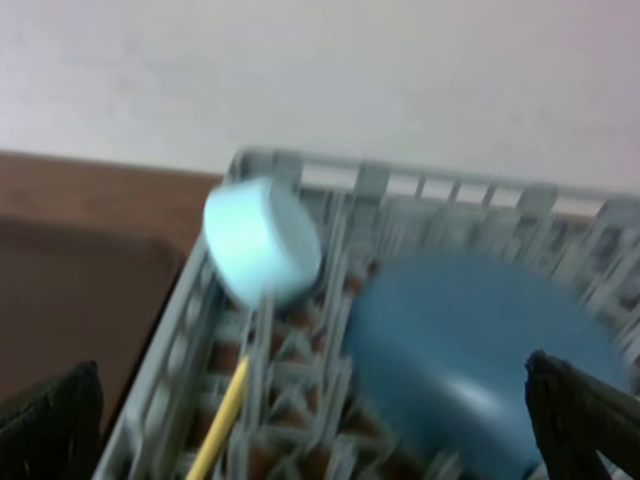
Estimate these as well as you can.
1. Determine if the brown serving tray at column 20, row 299 is positioned left of the end effector.
[1] Yes
[2] No
[1] Yes
2. I'd like the distance from the camera to the brown serving tray.
[1] 39 centimetres
[2] 76 centimetres
[3] 10 centimetres
[4] 20 centimetres
[1] 39 centimetres
